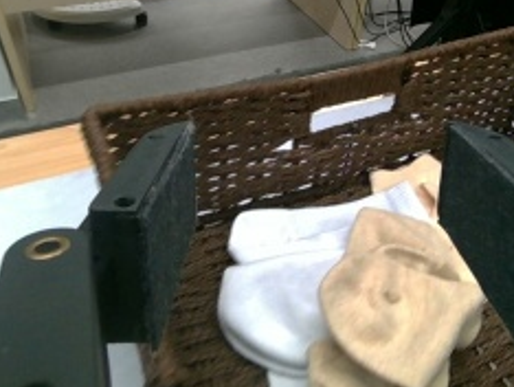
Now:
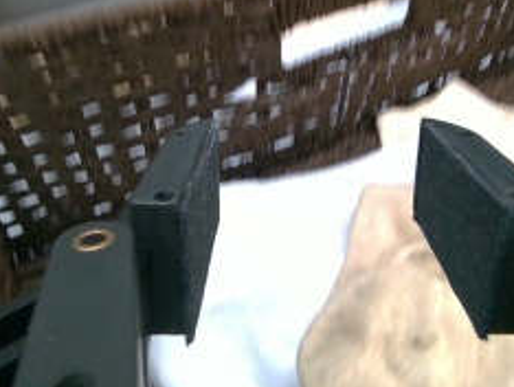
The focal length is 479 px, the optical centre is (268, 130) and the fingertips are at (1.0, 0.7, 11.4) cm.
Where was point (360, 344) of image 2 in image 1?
[354, 291]
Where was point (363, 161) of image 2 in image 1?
[360, 200]
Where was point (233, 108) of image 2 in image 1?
[277, 158]
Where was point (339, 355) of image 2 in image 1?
[342, 294]
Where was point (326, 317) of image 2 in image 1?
[335, 271]
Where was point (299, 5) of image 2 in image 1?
[325, 96]
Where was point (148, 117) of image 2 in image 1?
[225, 157]
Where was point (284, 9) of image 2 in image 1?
[315, 98]
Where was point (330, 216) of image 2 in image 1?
[335, 229]
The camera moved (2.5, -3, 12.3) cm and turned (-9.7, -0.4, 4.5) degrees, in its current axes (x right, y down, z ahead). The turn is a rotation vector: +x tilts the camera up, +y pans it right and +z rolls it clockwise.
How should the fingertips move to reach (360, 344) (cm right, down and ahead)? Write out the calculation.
Match in image 1: (354, 291)
Lens distortion: small
With the camera's turn undone = (354, 291) rotated by (9.7, 0.4, -4.5) degrees = (363, 198)
Parallax in y = 198 − 344 = -146 px
Pixels from centre = 198 − 130 = 68 px
Depth = (focal length × move down − pixels from centre × move ahead) / parallax = (479 × (-3) − 68 × 12.3) / (-146) = (-1437 − 836.4) / (-146) = -2273.4 / (-146) = 15.6 cm
Right of the camera = (x − centre x) × depth / focal length = (360 − 268) × 15.6 / 479 = 3.0 cm
Down from the camera = (y − centre y) × depth / focal length = (344 − 130) × 15.6 / 479 = 7.0 cm
Offset = (right, down, depth) − fingertips = (3.0, 7.0, 15.6) − (1.0, 0.7, 11.4) = (2.0, 6.3, 4.2) cm
If I closed now, would that point be between the fingertips? no
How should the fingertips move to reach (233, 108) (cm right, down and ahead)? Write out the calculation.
Match in image 1: (277, 158)
Lens distortion: small
With the camera's turn undone = (277, 158) rotated by (9.7, 0.4, -4.5) degrees = (279, 76)
Parallax in x = 279 − 233 = 46 px
Pixels from centre = 279 − 268 = 11 px
Depth = (focal length × move right − pixels from centre × move ahead) / parallax = (479 × 2.5 − 11 × 12.3) / 46 = (1197.5 − 135.3) / 46 = 1062.2 / 46 = 23.1 cm
Right of the camera = (x − centre x) × depth / focal length = (233 − 268) × 23.1 / 479 = -1.7 cm
Down from the camera = (y − centre y) × depth / focal length = (108 − 130) × 23.1 / 479 = -1.1 cm
Offset = (right, down, depth) − fingertips = (-1.7, -1.1, 23.1) − (1.0, 0.7, 11.4) = (-2.7, -1.8, 11.7) cm
If I closed now, would that point be between the fingertips? no
